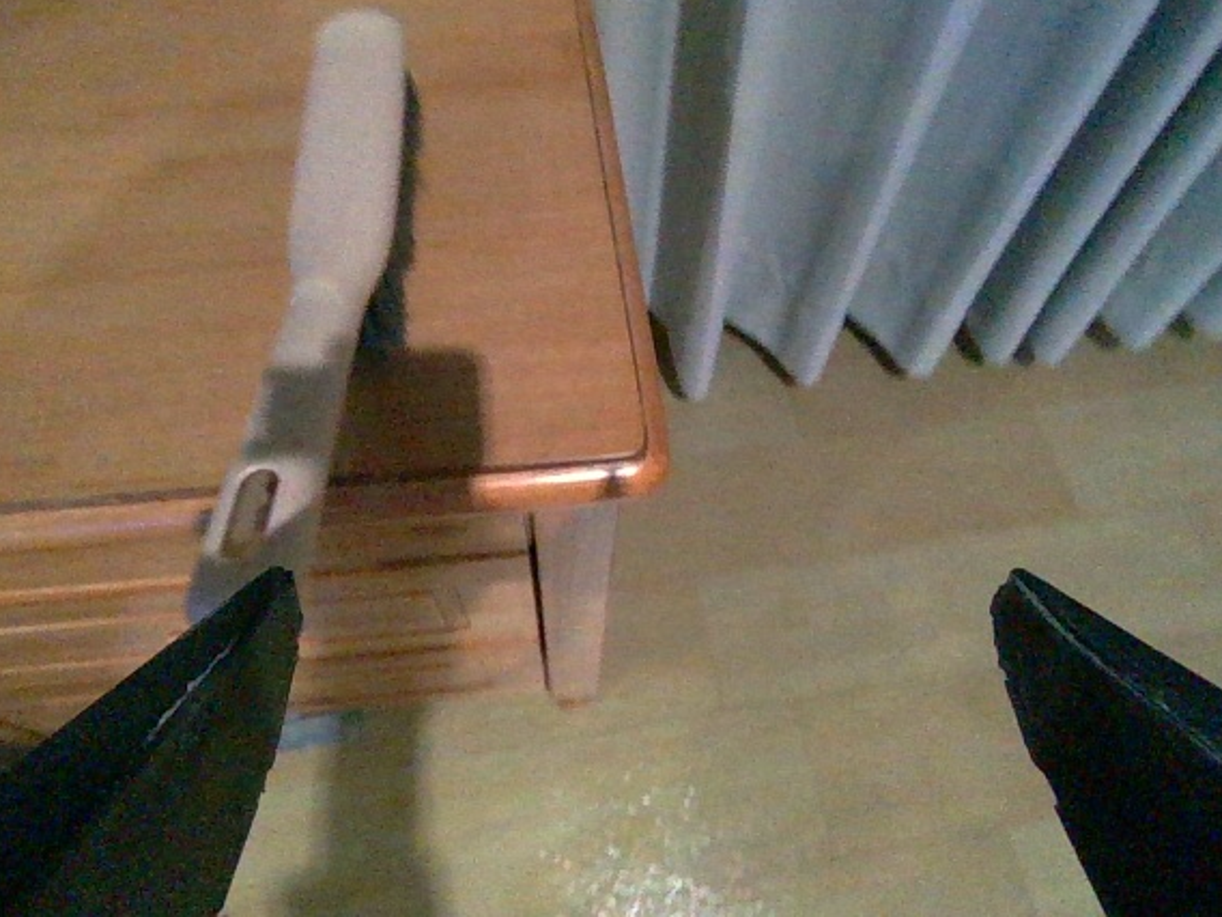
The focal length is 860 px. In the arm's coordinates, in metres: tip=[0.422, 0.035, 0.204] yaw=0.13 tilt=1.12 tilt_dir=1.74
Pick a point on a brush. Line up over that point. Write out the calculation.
Brush: pixel (323, 272)
Spot straight below the gripper: (632, 830)
Gap right in the image ≈ -0.098 m
Gap up in the image ≈ 0.158 m
Image right, in the arm's axes = (cos(yaw), sin(yaw)) = (cos(0.13), sin(0.13)) = (0.992, 0.130)
Image up, in the arm's axes = (-sin(yaw), cos(yaw)) = (-0.130, 0.992)
Move = gap right × image right + gap up × image up = -0.098 × (0.992, 0.130) + 0.158 × (-0.130, 0.992) = (-0.118, 0.144) m
New position = tip + move = (0.422, 0.035) + (-0.118, 0.144) = (0.304, 0.179) m
Length of the move = √((-0.118)² + 0.144²) = 0.186 m
Lined up before moving (within 0.02 m)? 0.186 ≥ 0.02, so no
